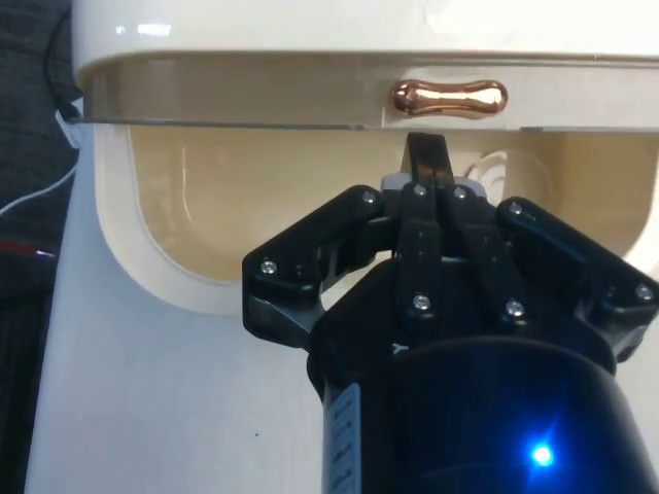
How much distance separates the camera from the point at (x=24, y=436)? Roughly is fine.
1249 mm
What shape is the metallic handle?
It is a short horizontal bar with rounded, bulging ends.
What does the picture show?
A black robotic gripper reaches over a cream-coloured, bin-like opening beneath a white cover with a shiny copper handle.
When you look at this photo, can you tell me which of the two, the point at (x=168, y=37) or the point at (x=68, y=134), is positioned farther away from the camera that took it?
the point at (x=68, y=134)
Distance of the handle seen at (x=448, y=98) from the lens? Roughly is fine.
241 mm
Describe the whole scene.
A black gripper with visible screws and a glowing blue light points toward a cream-coloured compartment with rounded corners. Above the compartment is a glossy white cover with a see-through edge and a copper-coloured handle. A pale surface lies below, and a dark area with some cables is visible at the left.
